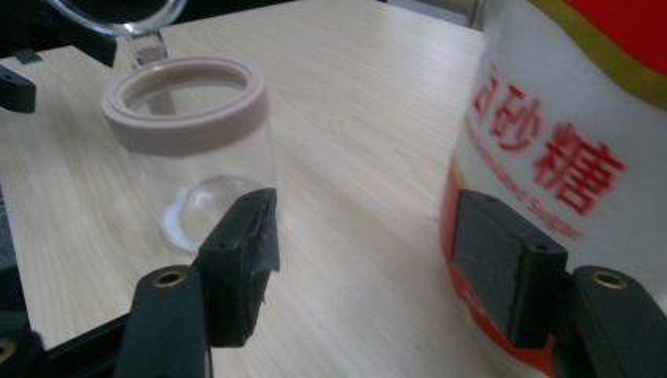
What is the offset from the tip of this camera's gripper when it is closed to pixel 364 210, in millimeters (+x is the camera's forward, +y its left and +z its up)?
(128, -13, -9)

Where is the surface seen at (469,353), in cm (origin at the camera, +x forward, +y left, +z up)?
(16.8, -6.8, -8.1)

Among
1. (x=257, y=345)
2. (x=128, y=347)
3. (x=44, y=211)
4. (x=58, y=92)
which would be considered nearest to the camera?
(x=128, y=347)

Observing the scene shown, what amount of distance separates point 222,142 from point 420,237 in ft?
0.448

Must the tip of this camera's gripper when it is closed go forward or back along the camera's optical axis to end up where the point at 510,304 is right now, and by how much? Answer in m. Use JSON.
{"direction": "back", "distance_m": 0.039}

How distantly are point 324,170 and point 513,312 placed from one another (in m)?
0.208

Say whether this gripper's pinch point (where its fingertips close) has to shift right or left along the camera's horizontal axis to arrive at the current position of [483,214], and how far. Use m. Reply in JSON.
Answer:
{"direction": "right", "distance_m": 0.029}

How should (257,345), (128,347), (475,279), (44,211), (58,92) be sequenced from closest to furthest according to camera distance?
1. (128,347)
2. (475,279)
3. (257,345)
4. (44,211)
5. (58,92)

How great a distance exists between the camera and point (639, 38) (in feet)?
0.282

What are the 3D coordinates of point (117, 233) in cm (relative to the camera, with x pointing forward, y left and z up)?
(22.2, 14.1, -2.9)

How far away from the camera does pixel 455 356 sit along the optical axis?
167 millimetres

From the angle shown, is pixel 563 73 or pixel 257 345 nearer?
pixel 563 73

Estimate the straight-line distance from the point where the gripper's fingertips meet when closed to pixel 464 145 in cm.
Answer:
7.5

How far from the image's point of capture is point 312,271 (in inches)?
7.95

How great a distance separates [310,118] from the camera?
331 mm

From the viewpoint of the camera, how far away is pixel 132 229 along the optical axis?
0.740 feet

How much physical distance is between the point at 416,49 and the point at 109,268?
43.2 cm

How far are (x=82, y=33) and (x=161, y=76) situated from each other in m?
0.130

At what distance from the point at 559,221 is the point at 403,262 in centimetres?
10.5

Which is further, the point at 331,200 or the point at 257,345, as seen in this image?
the point at 331,200

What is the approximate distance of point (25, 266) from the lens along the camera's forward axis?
203mm

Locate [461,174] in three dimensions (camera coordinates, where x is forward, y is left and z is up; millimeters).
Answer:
(162, -61, 7)

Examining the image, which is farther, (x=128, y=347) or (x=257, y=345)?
(x=257, y=345)

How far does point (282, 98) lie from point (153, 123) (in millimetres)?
226

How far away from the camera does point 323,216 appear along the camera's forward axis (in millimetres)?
235

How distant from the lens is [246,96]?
0.532ft

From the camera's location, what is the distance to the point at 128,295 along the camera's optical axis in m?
0.190
